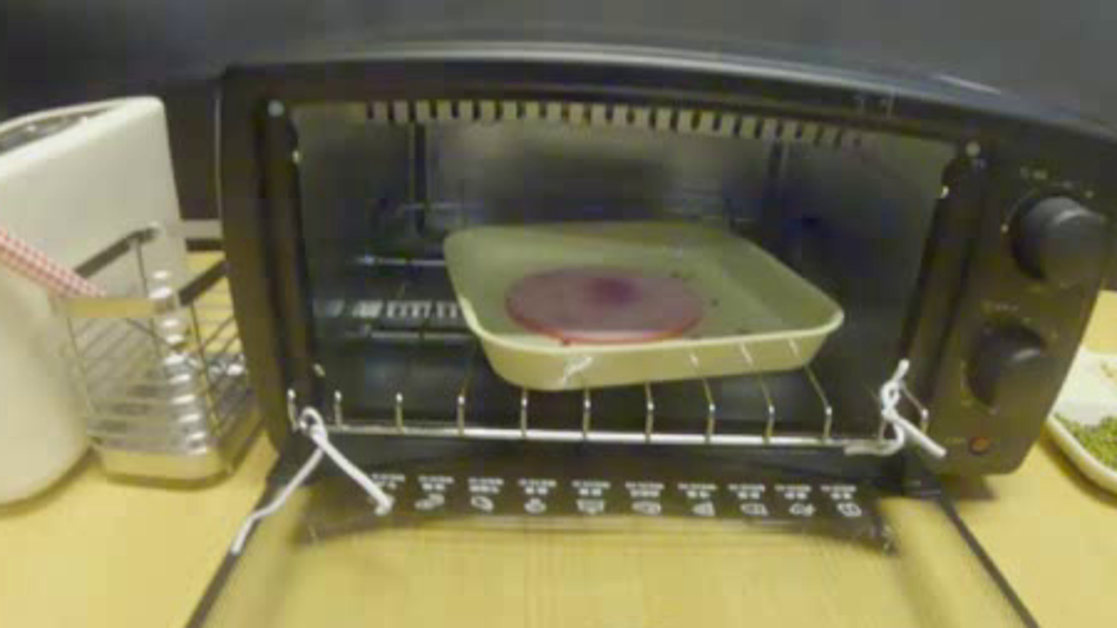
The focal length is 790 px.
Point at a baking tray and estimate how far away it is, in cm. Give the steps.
Position in the image: (763, 326)
Opposite edges: (462, 311), (827, 296)
Apparent span = √((827 - 462)² + (311 - 296)²) = 365 px
Real span ≈ 16.1 cm
Depth = focal length · real span / apparent span = 790 · 16.1 / 365 = 34.8 cm
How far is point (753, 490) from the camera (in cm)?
35.3
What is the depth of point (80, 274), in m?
0.31
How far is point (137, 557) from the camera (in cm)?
30.0
